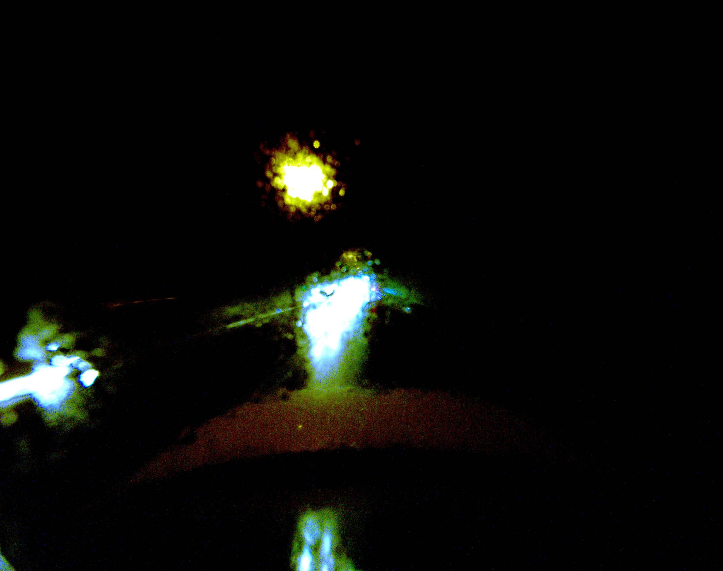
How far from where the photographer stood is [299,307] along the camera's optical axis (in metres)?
19.9

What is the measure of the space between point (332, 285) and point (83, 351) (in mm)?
18996

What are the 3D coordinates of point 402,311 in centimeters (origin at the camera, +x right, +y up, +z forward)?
(211, -159, 1590)

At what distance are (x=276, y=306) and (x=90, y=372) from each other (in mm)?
16714

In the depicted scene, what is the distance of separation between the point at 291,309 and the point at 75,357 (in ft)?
49.5

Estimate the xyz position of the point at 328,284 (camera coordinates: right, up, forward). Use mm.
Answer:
(-3049, -59, 21712)

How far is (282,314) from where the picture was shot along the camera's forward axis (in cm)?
1542

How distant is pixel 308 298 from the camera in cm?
2132

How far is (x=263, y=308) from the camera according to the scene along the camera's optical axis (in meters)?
16.8

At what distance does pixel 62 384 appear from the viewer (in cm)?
245

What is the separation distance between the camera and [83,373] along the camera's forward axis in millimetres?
2601

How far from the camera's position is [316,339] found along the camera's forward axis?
7.65m

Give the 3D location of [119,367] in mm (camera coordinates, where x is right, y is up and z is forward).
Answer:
(-2561, -856, 2803)

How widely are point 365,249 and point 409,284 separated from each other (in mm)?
6084

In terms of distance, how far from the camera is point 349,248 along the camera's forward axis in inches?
975

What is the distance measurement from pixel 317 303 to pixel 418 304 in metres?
8.01

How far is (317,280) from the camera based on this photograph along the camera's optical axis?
2156 centimetres
